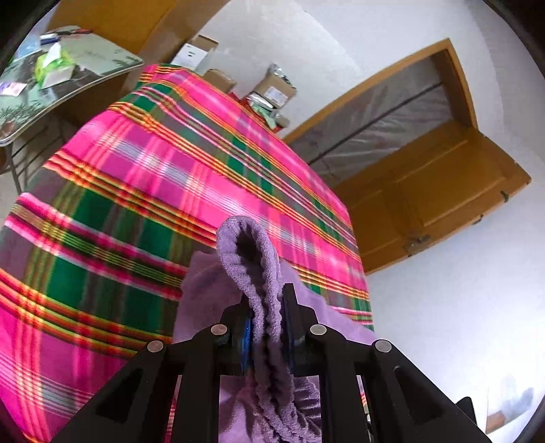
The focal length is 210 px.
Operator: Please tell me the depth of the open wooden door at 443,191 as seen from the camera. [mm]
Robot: 1074 millimetres
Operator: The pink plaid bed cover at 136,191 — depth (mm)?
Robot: 200 millimetres
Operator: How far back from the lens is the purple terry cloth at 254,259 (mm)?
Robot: 121 millimetres
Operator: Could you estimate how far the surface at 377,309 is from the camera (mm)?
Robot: 1294 millimetres
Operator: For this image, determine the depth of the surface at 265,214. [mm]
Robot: 366 millimetres
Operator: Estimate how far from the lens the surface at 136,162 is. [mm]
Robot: 210 millimetres
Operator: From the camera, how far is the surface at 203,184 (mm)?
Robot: 286 millimetres
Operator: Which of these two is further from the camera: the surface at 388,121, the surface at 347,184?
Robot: The surface at 347,184
